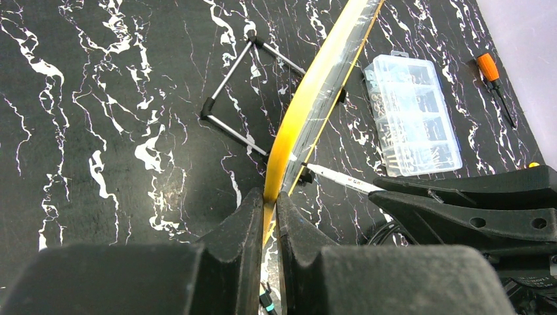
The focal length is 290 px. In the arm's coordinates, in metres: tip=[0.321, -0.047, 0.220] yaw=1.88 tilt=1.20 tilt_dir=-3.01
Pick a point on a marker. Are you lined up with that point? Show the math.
Marker: at (341, 178)
Spot straight below the gripper: (199, 220)
Offset right in the image ≈ 0.104 m
Offset up in the image ≈ 0.032 m
Image right, in the arm's axes = (cos(yaw), sin(yaw)) = (cos(1.88), sin(1.88)) = (-0.304, 0.953)
Image up, in the arm's axes = (-sin(yaw), cos(yaw)) = (-0.953, -0.304)
Move = offset right * image right + offset up * image up = 0.104 * (-0.304, 0.953) + 0.032 * (-0.953, -0.304) = (-0.062, 0.089) m
Target = tip + move = (0.321, -0.047) + (-0.062, 0.089) = (0.259, 0.042) m
Distance to move = sqrt((-0.062)^2 + 0.089^2) = 0.108 m
Lined up (within 0.02 m)? 0.108 >= 0.02, so no
